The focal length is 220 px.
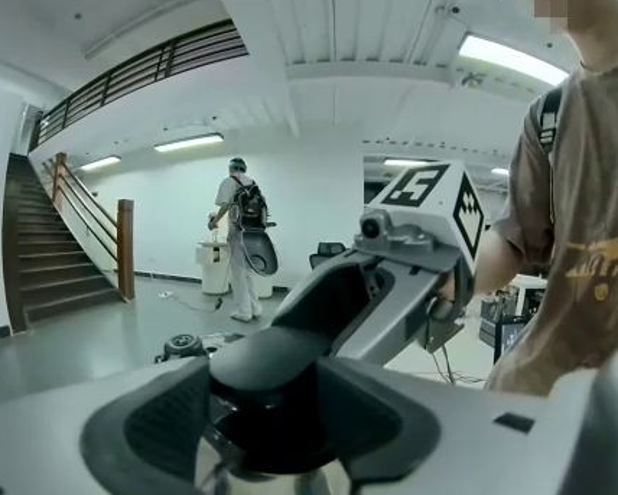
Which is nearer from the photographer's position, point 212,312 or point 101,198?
point 212,312

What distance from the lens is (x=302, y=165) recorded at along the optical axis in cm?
319.3

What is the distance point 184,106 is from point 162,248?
2462 millimetres

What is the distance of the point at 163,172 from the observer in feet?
10.705

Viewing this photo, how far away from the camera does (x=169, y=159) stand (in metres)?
3.247

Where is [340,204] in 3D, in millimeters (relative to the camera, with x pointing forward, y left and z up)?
(3221, -465, 637)

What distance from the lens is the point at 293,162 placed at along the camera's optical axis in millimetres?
3192

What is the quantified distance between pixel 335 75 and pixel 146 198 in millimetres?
3706

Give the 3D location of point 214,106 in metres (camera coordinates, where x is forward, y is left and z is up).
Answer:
(2.405, 1.174, 1.919)

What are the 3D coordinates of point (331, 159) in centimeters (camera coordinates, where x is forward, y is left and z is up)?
(318.8, -36.4, 131.9)

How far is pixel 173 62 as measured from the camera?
2.034 metres

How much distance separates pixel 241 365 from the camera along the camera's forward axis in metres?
0.103

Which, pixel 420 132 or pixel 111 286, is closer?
pixel 111 286

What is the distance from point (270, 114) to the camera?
281.9 centimetres

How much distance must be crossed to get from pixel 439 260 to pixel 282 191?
3.231 meters

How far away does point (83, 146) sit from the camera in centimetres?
247.9

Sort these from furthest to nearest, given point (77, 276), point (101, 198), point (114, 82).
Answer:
point (101, 198) > point (114, 82) > point (77, 276)

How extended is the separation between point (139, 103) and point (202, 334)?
3.089 metres

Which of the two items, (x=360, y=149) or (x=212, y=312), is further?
(x=360, y=149)

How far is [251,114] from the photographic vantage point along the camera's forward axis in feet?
9.051

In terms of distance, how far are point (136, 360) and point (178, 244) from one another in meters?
2.636

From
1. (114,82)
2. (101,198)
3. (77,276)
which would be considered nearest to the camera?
(77,276)

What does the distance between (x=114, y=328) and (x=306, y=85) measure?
326.3 cm
